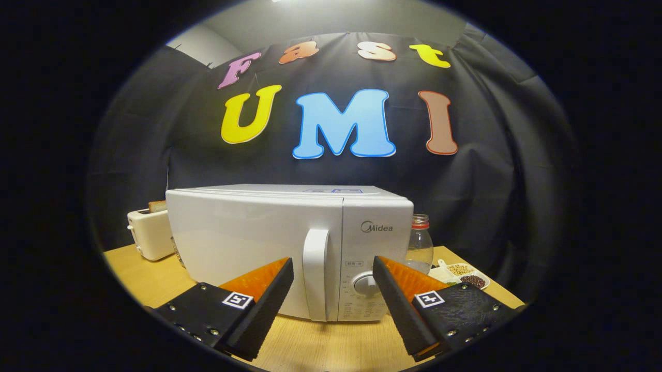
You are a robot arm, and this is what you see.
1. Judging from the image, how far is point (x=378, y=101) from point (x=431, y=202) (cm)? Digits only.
45.0
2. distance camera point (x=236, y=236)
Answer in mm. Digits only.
174
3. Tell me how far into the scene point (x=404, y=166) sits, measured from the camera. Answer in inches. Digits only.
20.2
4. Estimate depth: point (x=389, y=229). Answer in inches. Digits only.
5.9
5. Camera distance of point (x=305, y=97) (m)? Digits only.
0.550
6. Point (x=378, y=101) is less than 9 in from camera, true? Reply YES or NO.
NO
